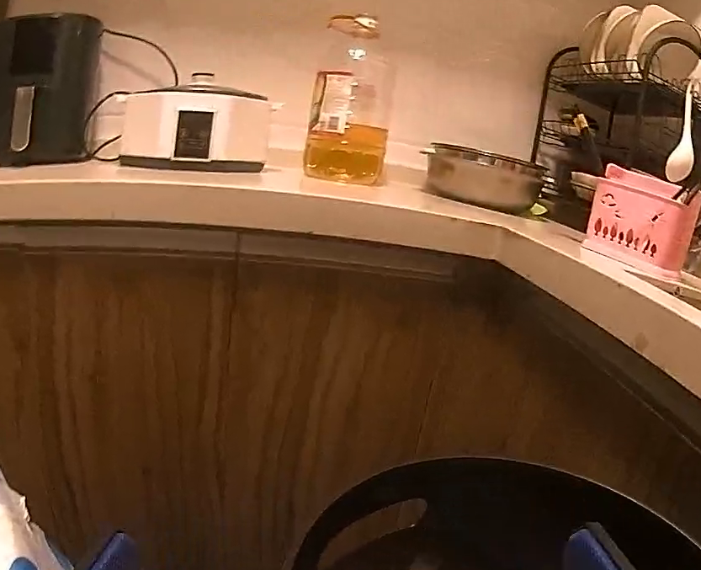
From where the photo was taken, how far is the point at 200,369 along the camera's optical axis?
0.681 m

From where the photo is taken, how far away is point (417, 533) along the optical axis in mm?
264

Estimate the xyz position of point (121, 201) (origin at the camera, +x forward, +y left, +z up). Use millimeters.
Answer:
(587, 275, 111)

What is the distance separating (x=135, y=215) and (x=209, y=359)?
0.716 feet

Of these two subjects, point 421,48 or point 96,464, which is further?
point 421,48

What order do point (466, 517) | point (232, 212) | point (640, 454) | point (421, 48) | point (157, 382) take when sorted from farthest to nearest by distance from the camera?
1. point (421, 48)
2. point (157, 382)
3. point (232, 212)
4. point (640, 454)
5. point (466, 517)

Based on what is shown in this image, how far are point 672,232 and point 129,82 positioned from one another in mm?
1075

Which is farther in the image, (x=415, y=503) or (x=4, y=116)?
(x=4, y=116)

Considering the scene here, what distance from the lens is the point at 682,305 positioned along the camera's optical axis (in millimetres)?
425

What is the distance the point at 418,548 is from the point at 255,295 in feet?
1.495

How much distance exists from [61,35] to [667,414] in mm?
1095

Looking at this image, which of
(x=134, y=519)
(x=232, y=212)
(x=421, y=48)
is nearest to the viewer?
(x=232, y=212)

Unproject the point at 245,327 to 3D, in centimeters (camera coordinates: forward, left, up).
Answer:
(67.8, 13.9, -5.3)

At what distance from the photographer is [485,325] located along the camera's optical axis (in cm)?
72.3

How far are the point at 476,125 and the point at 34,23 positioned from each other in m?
1.005

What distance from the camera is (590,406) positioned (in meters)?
0.486

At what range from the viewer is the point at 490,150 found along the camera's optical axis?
1244 mm

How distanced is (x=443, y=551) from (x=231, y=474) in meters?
0.540

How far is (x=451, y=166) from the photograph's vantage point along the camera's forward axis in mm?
1036

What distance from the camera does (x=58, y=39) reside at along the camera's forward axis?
0.801m

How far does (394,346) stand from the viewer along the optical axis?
0.726 meters

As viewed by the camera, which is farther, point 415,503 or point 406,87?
point 406,87

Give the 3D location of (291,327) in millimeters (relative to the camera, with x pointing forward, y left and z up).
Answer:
(690, 78, -56)
